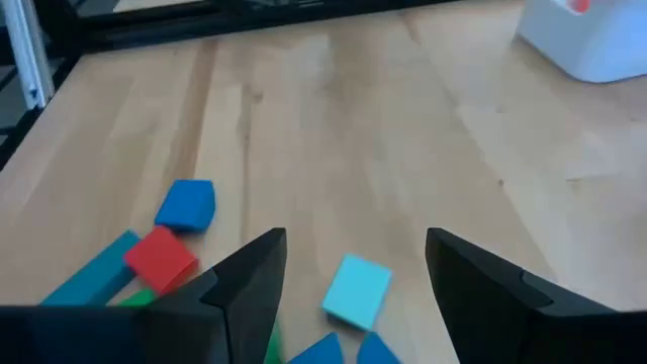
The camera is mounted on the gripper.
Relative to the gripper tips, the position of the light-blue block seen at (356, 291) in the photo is lower.
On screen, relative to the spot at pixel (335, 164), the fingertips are lower.
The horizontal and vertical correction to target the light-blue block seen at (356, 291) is 0.7 cm to the right and 6.6 cm down.
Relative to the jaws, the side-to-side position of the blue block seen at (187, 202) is 10.7 cm to the left.
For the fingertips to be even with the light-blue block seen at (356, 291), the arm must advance 5.5 cm.
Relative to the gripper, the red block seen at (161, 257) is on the left.
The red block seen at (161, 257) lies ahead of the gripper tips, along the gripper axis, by 7.9 cm.
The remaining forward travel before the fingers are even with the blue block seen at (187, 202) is 11.3 cm.
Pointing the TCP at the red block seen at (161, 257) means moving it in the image down.
